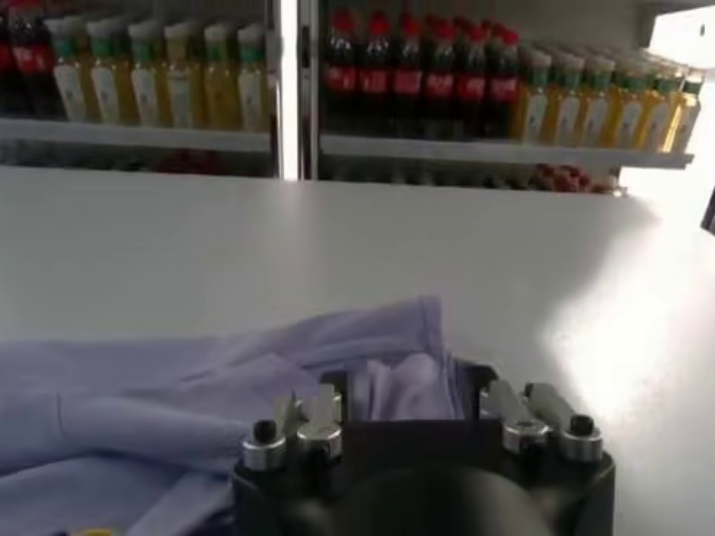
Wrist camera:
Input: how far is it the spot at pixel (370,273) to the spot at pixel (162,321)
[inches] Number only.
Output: 6.0
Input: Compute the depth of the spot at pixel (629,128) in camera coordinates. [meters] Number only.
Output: 1.064
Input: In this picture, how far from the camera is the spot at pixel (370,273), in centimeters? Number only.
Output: 38.2
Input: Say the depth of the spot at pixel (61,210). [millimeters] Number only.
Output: 460
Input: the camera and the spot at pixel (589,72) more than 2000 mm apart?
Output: No.
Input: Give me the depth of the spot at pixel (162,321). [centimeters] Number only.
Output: 31.6
